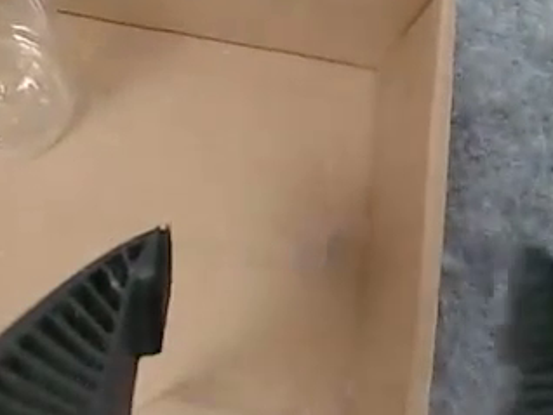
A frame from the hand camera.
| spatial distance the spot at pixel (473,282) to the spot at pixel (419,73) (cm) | 6.7 |
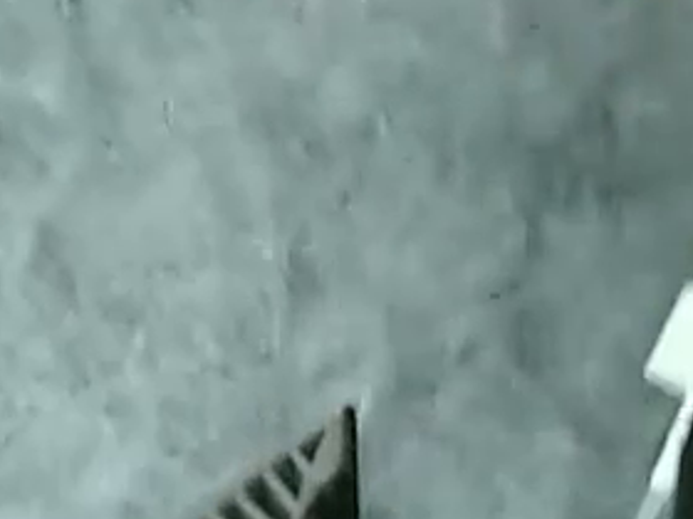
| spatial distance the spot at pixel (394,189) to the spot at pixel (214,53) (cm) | 4.4 |
